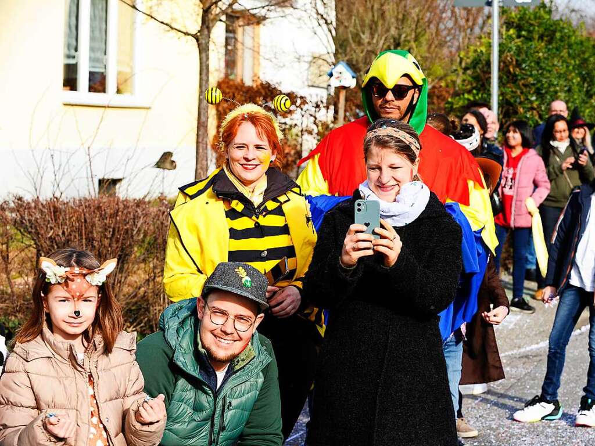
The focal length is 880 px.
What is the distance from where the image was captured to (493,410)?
241 inches

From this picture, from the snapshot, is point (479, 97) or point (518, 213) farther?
point (479, 97)

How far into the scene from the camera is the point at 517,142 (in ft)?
30.0

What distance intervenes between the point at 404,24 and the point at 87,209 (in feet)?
38.3

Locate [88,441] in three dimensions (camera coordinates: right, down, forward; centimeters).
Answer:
(-75, 78, 315)

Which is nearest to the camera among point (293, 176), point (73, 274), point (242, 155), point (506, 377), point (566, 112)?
point (73, 274)

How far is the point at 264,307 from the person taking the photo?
3.37m

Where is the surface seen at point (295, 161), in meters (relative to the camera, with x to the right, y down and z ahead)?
(-0.03, -1.00, 14.24)

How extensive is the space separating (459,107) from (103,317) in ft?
34.2

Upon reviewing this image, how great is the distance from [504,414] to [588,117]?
9602 mm

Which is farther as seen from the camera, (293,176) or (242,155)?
(293,176)

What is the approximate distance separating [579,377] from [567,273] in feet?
4.63

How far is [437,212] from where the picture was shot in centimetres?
338

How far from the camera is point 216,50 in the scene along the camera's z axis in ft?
46.0

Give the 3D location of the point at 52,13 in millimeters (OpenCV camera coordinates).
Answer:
(-3254, -2790, 11727)

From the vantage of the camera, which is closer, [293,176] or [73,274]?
[73,274]

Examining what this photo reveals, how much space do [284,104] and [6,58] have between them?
7.84 m

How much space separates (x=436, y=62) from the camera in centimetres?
1900

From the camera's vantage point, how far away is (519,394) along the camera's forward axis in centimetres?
648

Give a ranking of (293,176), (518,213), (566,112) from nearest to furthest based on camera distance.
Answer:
1. (518,213)
2. (566,112)
3. (293,176)

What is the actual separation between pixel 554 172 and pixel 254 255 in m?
6.59

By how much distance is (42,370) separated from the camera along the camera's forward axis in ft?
10.3

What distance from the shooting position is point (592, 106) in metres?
14.9
